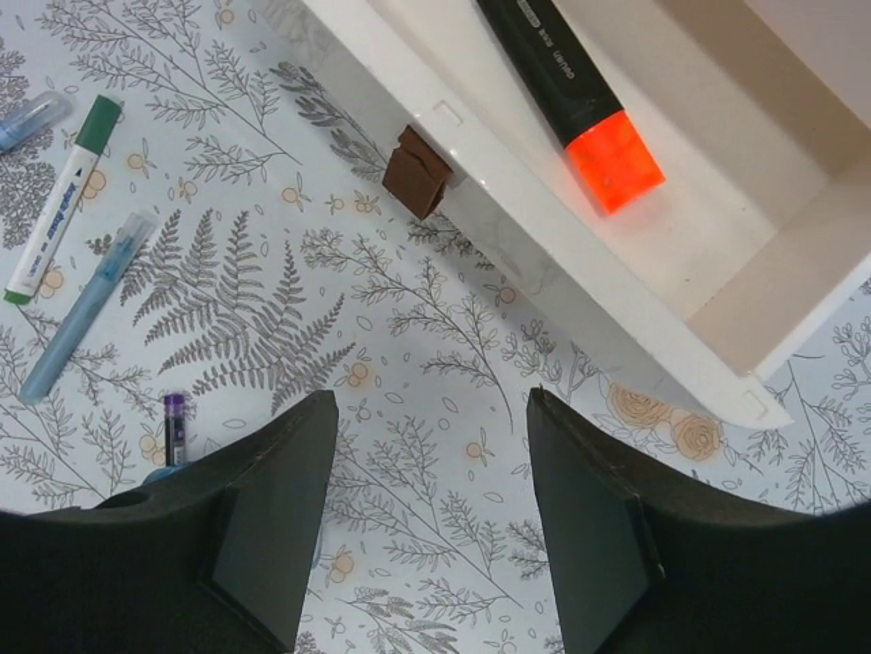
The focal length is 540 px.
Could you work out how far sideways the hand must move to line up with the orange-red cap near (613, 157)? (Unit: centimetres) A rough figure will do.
7 cm right
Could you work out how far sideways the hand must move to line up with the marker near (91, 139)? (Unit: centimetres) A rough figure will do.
19 cm left
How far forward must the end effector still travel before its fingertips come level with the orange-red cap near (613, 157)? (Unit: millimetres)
102 mm
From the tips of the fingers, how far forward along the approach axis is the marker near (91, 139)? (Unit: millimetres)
184 mm
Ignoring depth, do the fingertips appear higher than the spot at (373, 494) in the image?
yes
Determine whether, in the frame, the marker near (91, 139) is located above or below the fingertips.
above
